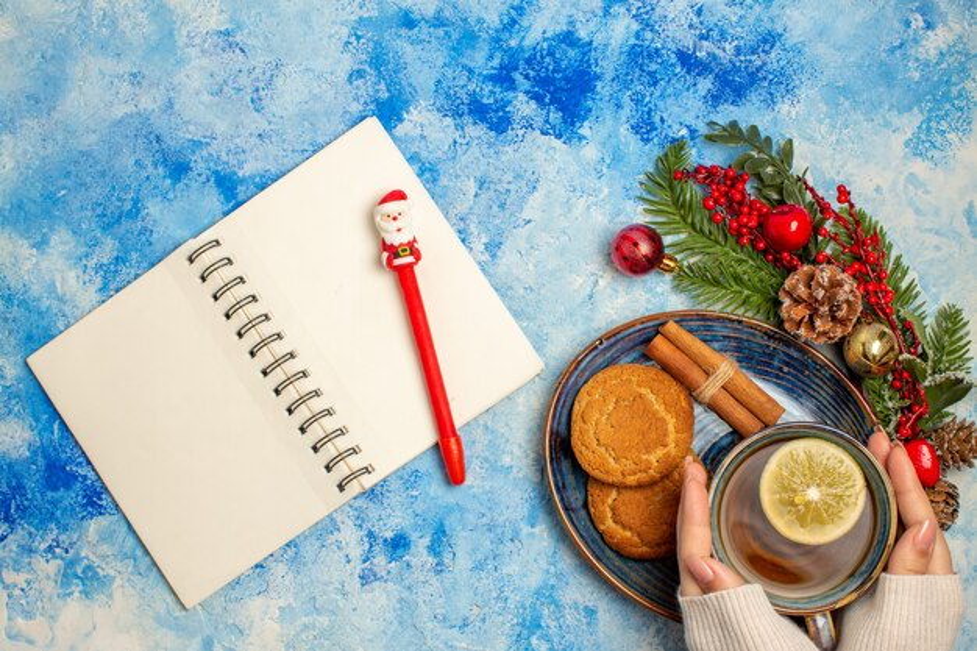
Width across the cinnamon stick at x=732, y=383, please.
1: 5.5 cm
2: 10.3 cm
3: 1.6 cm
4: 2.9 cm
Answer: 3
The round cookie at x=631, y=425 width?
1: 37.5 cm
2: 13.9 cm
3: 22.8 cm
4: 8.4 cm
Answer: 4
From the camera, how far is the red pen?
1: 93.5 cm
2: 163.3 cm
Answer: 1
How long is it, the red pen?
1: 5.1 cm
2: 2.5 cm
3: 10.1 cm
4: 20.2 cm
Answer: 4
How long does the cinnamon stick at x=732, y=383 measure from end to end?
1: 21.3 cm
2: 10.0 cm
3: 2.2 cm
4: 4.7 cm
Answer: 2
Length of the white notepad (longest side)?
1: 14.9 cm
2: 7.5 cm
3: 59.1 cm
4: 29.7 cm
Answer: 4
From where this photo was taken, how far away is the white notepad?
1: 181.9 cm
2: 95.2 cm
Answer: 2
